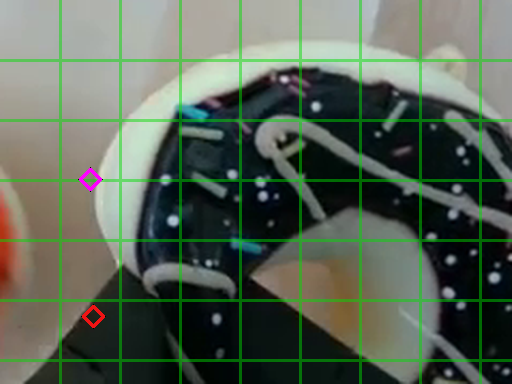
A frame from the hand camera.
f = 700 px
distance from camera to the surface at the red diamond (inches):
3.3
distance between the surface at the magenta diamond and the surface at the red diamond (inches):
2.6
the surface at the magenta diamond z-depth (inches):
5.7
